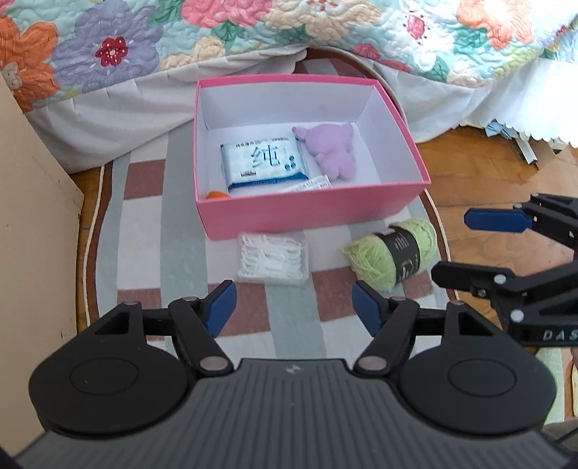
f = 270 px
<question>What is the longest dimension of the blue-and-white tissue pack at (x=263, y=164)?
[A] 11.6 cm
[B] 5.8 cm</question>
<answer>[A] 11.6 cm</answer>
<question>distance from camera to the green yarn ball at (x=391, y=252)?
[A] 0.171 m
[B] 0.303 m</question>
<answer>[B] 0.303 m</answer>
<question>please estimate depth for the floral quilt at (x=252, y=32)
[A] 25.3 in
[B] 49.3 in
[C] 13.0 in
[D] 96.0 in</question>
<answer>[C] 13.0 in</answer>
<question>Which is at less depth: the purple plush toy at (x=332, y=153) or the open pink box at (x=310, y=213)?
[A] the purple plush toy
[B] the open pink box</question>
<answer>[B] the open pink box</answer>
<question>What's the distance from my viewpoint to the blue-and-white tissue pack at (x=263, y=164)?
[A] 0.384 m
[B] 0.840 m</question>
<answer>[A] 0.384 m</answer>
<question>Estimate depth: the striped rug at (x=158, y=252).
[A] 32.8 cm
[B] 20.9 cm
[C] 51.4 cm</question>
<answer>[A] 32.8 cm</answer>
